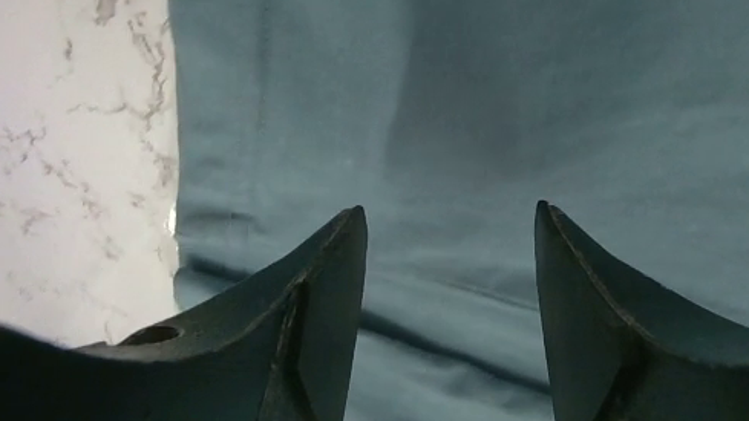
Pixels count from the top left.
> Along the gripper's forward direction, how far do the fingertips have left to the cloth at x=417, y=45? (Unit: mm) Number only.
34
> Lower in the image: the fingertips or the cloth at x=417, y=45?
the fingertips
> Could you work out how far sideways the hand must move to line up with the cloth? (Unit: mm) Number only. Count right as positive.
-7
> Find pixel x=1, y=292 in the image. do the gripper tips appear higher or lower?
higher
